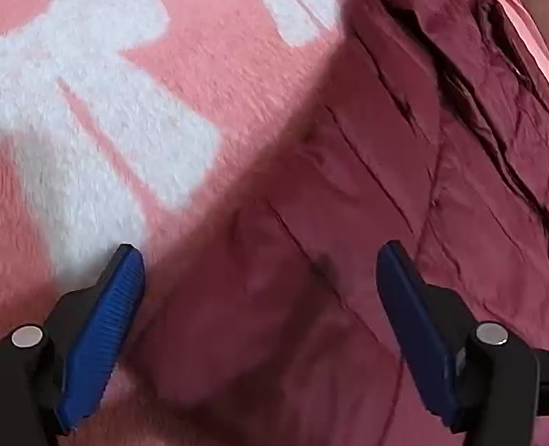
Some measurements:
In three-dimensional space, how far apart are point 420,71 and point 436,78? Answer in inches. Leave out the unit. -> 0.8
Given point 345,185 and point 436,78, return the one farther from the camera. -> point 436,78
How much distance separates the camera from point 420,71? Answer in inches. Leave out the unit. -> 9.5
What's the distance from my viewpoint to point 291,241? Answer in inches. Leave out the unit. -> 5.6
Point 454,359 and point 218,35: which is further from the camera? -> point 218,35
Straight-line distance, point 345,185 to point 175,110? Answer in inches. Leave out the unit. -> 2.8
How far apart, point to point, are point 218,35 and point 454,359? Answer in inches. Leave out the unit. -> 5.8
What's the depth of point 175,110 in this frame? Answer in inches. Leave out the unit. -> 5.5
